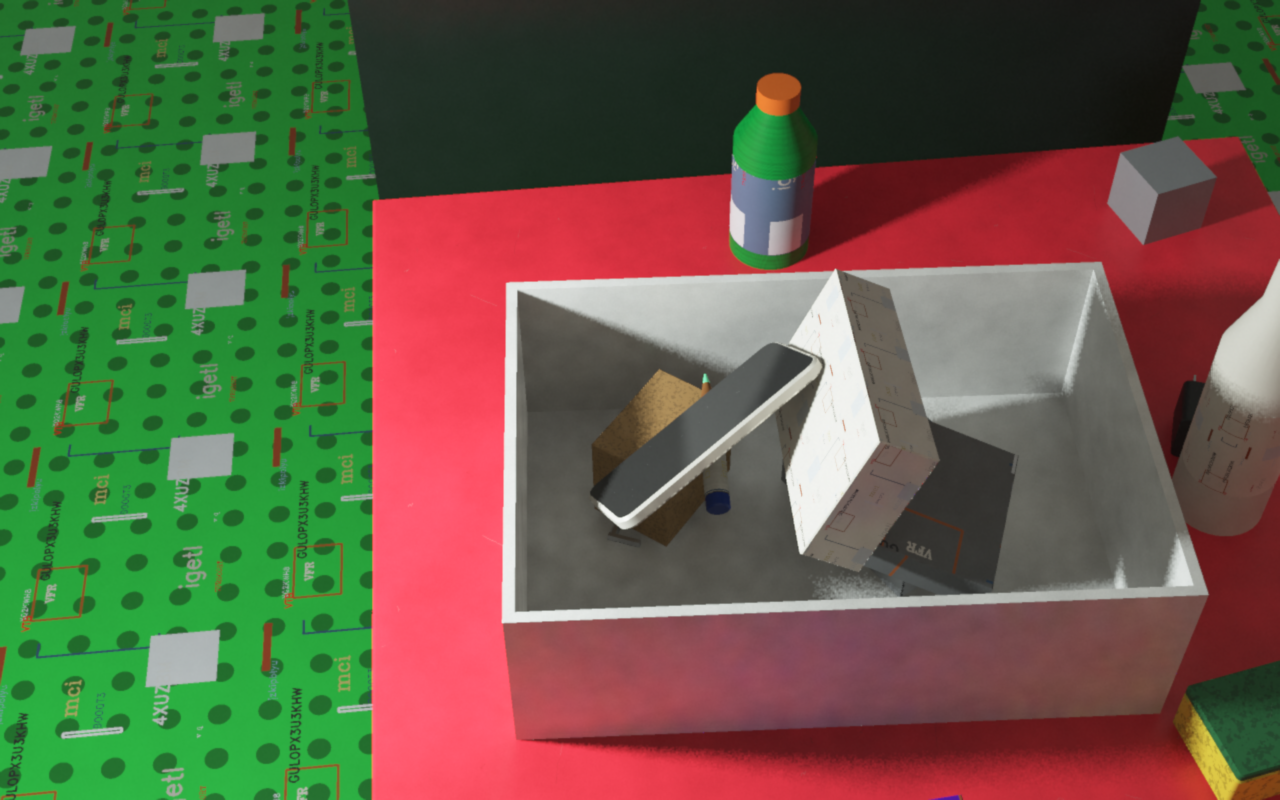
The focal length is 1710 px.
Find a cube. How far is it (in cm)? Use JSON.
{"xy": [1161, 190], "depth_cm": 124.7}
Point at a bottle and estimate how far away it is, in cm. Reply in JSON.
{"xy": [773, 178], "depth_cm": 120.1}
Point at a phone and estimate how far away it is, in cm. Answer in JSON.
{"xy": [703, 433], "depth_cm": 99.5}
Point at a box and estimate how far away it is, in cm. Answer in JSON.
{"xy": [952, 519], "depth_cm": 97.7}
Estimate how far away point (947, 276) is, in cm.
109.1
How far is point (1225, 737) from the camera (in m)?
0.957
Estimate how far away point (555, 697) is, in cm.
97.1
